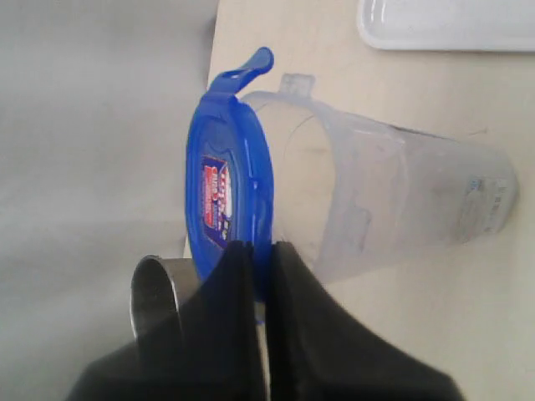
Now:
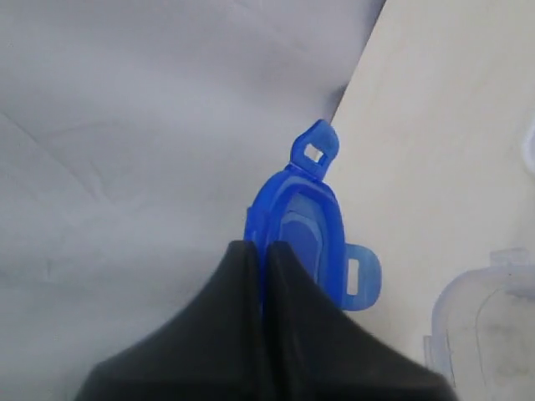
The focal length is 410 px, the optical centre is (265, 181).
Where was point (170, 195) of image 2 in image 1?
[47, 168]
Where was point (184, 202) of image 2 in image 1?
[66, 172]
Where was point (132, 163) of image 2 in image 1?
out of view
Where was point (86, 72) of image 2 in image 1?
out of view
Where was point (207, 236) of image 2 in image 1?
[108, 201]
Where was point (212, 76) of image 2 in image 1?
[48, 30]
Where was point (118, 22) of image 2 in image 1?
out of view
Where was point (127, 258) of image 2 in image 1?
[20, 243]
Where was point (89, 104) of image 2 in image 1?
out of view
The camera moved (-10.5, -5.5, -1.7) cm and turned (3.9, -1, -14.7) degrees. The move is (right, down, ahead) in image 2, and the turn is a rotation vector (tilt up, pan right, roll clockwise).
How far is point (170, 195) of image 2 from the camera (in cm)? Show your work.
Match in image 1: (47, 168)
Lens distortion: small
Without the rotation = (47, 168) rotated by (-3.9, 1, 14.7) degrees = (64, 142)
Disparity in x = 64 − 170 = -106 px
Pixels from centre = 64 − 265 = -201 px
Depth = (focal length × move right − pixels from centre × move ahead) / disparity = (410 × (-10.5) − (-201) × (-1.7)) / (-106) = (-4305 − 341.7) / (-106) = -4646.7 / (-106) = 43.8 cm
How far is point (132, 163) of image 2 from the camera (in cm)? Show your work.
Match in image 1: out of view, so can't triangulate
Estimated depth ≈ 41.1 cm
